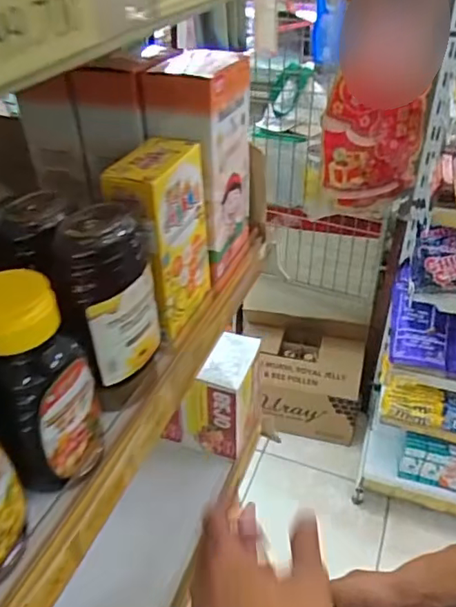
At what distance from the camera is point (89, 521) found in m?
0.29

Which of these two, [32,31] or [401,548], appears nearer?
[32,31]

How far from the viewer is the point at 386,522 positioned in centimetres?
157.4

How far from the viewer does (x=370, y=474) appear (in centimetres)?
157.5

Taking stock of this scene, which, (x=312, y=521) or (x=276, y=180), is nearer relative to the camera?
(x=312, y=521)

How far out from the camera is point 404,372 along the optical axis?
1.35m

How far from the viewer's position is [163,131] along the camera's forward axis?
0.35m

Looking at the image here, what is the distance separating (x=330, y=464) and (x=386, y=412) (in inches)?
15.58

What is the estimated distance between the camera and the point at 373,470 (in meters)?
1.57

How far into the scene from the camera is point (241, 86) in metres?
0.38

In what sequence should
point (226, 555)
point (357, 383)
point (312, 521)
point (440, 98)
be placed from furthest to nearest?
point (357, 383)
point (440, 98)
point (312, 521)
point (226, 555)

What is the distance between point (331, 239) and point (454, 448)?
683mm

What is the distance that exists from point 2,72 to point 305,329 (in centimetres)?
187.6

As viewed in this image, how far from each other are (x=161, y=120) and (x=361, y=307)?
151.1 centimetres

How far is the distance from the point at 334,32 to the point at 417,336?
789 millimetres

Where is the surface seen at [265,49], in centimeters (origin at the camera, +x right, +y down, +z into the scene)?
(8.7, -59.3, 125.0)

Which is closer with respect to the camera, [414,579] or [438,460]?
[414,579]

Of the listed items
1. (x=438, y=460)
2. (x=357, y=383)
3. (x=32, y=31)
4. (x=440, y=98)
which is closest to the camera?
(x=32, y=31)

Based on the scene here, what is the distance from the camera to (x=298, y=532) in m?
0.40

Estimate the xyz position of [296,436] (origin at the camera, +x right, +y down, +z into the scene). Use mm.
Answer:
(227, 442, 1801)

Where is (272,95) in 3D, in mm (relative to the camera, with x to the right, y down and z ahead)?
(123, -571, 1473)

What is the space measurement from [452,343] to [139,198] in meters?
1.18

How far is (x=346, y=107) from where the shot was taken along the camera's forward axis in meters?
1.21
